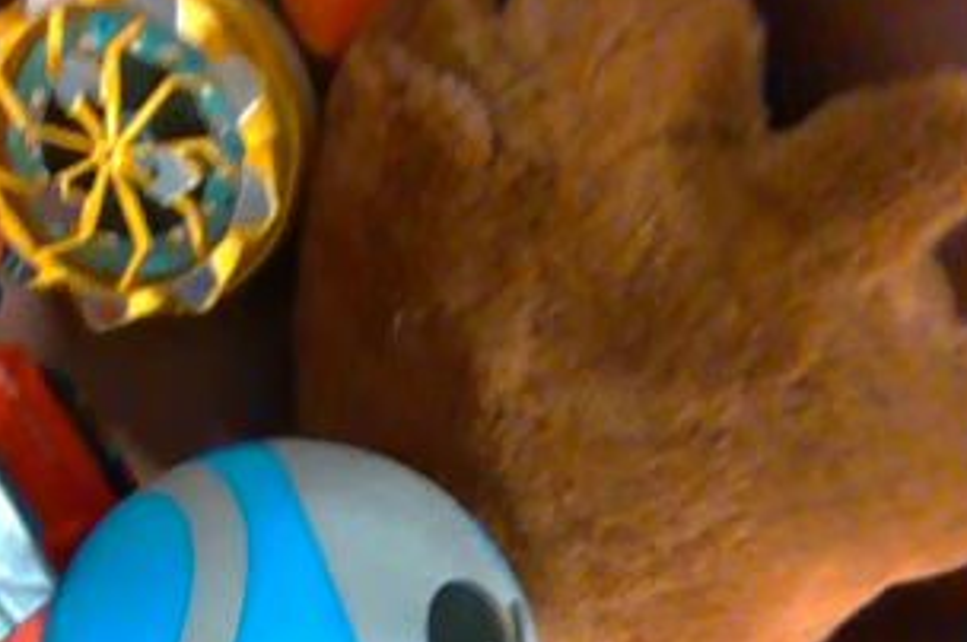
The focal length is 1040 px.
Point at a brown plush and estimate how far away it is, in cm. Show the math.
Pixel: (628, 325)
Endpoints: (390, 6), (956, 565)
Size in the image = √((956 − 390)² + (565 − 6)²) = 796 px
True size ≈ 10.4 cm
Distance = focal length × true size ÷ size in the image = 1040 × 10.4 ÷ 796 = 13.6 cm
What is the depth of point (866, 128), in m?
0.12
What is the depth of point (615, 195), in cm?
13.0
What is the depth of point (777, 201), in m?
0.13
